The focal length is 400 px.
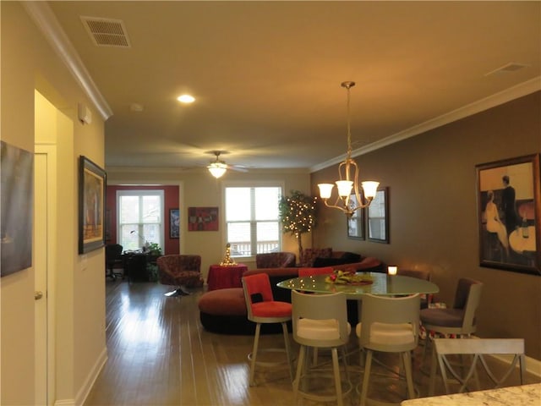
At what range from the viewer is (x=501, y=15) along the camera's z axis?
240 centimetres

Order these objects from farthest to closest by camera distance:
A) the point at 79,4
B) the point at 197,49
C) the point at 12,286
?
the point at 197,49
the point at 79,4
the point at 12,286

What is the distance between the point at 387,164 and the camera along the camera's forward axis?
6.34 meters

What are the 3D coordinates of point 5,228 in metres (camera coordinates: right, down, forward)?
(-1.14, 0.11, 1.74)

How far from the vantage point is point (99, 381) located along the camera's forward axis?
3.70m

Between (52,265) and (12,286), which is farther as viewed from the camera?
(52,265)

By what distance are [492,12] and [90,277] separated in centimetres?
365

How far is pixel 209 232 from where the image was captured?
9.55 metres

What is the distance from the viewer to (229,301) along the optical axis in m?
5.20

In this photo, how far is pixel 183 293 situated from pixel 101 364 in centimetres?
406

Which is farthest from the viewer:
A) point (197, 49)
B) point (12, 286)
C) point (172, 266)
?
point (172, 266)

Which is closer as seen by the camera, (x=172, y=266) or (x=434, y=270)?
(x=434, y=270)

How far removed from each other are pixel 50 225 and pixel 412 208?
4473 millimetres

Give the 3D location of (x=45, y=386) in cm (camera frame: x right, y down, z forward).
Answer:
(-168, 136, 301)

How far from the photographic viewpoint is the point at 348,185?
364 centimetres

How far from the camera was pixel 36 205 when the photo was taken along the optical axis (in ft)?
10.00

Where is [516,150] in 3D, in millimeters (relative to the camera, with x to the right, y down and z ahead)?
(2368, -509, 3896)

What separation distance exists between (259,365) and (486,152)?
10.6ft

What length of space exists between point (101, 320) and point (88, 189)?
1474 millimetres

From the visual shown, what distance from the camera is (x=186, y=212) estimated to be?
31.1 feet

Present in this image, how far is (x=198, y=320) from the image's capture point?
19.7 ft

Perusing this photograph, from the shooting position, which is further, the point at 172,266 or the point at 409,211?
the point at 172,266

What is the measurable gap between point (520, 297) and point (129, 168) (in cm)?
791
